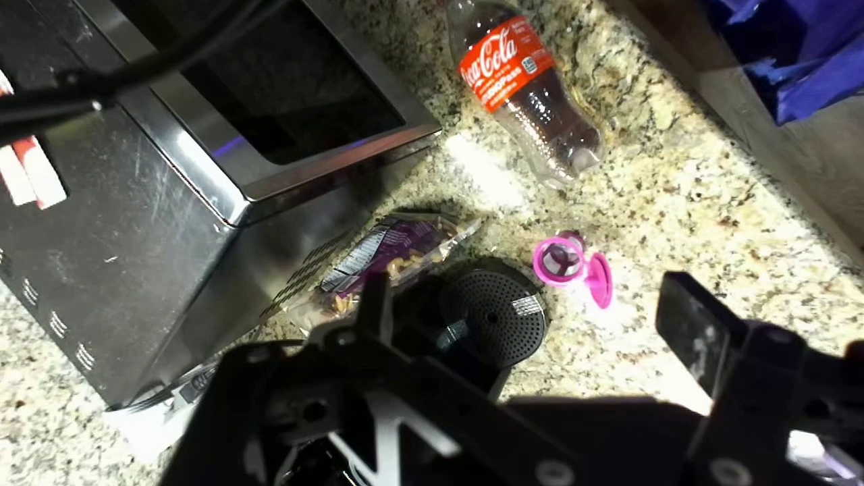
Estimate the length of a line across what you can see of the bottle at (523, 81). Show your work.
Actual size ≈ 6.9 cm
Edges: (486, 110), (553, 60)
Size in the image = √((553 - 486)² + (110 - 60)²) = 84 px
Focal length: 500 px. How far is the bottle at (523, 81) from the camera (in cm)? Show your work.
Depth = focal length × actual size / size in the image = 500 × 6.9 / 84 = 41.1 cm
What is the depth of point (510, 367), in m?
0.585
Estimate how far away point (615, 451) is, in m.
0.084
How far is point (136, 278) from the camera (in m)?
0.370
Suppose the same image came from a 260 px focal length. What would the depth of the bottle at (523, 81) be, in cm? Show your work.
Depth = focal length × actual size / size in the image = 260 × 6.9 / 84 = 21.4 cm
